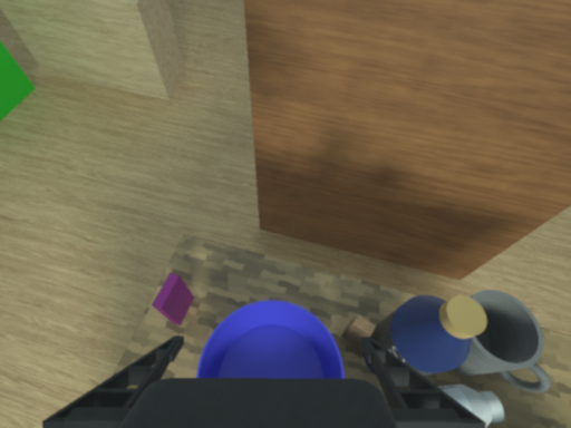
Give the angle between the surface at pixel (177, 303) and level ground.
90°
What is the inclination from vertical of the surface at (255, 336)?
90°
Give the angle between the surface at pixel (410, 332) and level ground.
62°
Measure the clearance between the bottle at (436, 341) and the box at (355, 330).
4 mm
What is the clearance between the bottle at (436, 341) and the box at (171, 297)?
232 mm
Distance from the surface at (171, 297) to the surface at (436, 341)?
272 mm
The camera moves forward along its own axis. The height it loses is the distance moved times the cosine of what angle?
32°
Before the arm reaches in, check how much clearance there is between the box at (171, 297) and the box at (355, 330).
203 mm
